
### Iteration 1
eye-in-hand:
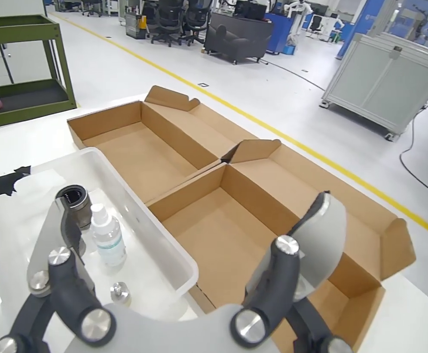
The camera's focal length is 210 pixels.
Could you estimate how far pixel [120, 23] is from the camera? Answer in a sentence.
Its depth is about 446.4 cm.
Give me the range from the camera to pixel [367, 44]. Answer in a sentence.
The depth is 206.8 cm.
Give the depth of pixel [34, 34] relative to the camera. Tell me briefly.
66.7 cm.
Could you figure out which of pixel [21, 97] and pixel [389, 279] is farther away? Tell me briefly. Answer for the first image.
Farther: pixel [21, 97]

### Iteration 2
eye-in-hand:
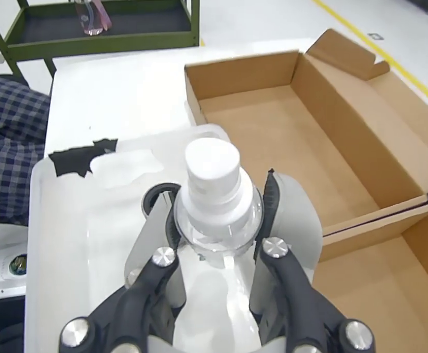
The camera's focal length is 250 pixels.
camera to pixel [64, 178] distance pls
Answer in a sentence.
Its depth is about 26.1 cm.
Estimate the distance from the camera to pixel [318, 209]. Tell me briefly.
Somewhere near 31.9 cm.
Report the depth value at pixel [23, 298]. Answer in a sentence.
The camera is 48.1 cm from pixel [23, 298].
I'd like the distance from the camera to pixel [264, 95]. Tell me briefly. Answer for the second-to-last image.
Approximately 252.4 cm.

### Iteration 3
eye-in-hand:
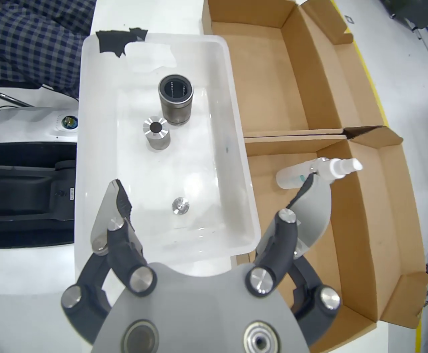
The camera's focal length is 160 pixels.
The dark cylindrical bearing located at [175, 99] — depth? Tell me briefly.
Looks like 22.4 cm.
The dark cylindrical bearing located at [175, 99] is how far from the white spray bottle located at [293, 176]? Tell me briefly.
Roughly 21.5 cm in a straight line.
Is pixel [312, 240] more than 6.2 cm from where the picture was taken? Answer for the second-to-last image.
yes
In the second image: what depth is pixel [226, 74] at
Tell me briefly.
Roughly 42.0 cm.
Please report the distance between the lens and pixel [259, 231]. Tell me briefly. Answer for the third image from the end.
Estimated at 41.5 cm.
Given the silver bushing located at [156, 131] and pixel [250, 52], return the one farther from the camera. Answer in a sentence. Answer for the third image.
Pixel [250, 52], it's more distant.
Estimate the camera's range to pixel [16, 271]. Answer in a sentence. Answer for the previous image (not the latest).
It's about 49.2 cm away.
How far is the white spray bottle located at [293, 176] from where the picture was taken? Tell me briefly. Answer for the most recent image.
About 25.3 cm from the camera.
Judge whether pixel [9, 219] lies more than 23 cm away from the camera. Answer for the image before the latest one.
yes
